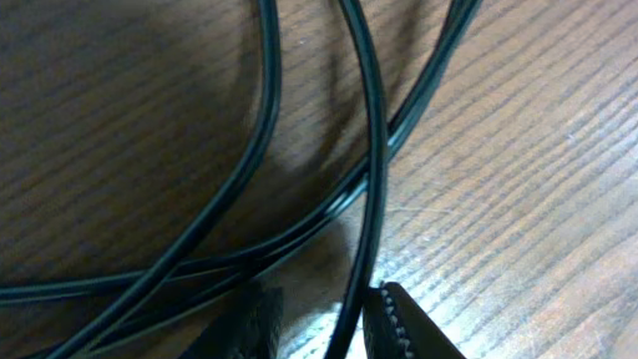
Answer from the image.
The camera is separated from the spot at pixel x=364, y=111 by 10.4 cm.
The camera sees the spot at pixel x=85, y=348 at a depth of 8.7 cm.
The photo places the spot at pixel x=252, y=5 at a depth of 9.4 cm.
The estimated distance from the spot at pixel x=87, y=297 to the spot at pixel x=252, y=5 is 7.5 cm.
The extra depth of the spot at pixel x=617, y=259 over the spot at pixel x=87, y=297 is 4.9 cm.
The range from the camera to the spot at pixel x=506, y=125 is 11.8 cm.
